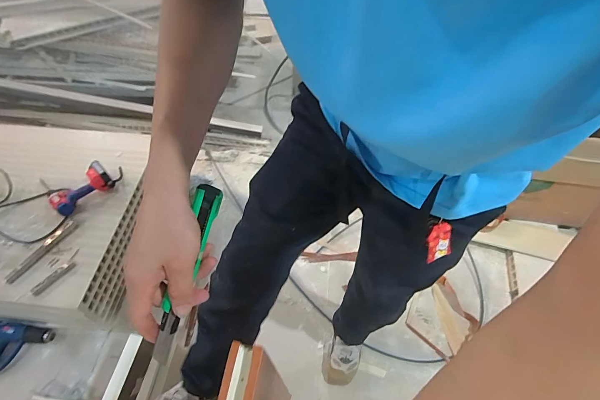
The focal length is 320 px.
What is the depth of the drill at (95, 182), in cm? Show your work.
Edges: (59, 214), (120, 167)
Real size ≈ 30.1 cm
Size in pixels = √((120 - 59)² + (214 - 167)²) = 77 px
Depth = focal length × real size / size in pixels = 320 × 30.1 / 77 = 125.1 cm
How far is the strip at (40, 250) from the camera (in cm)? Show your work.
Edges: (5, 283), (76, 220)
Real size ≈ 33.7 cm
Size in pixels = √((76 - 5)² + (283 - 220)²) = 95 px
Depth = focal length × real size / size in pixels = 320 × 33.7 / 95 = 113.5 cm
